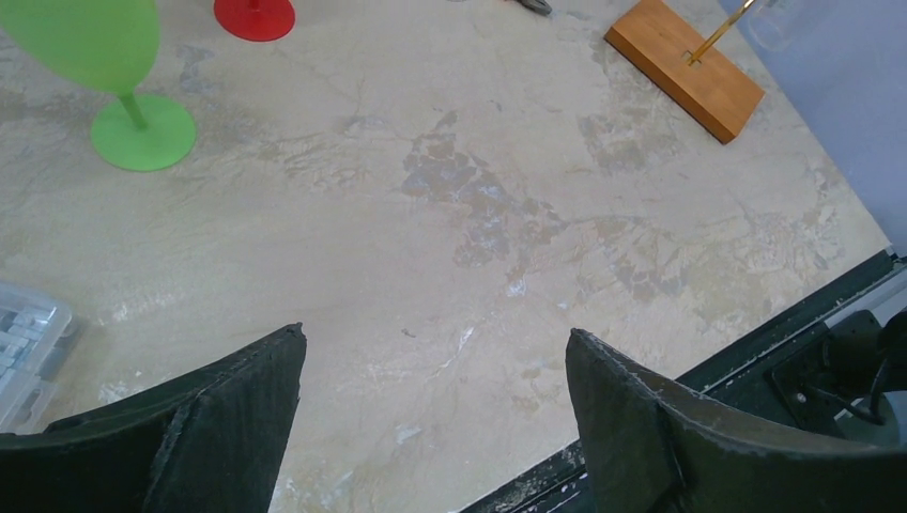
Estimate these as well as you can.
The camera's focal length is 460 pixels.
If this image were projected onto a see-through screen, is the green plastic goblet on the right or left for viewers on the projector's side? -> left
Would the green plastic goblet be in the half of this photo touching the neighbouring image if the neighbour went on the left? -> yes
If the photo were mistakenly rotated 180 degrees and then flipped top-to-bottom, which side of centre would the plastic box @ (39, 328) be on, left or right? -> right
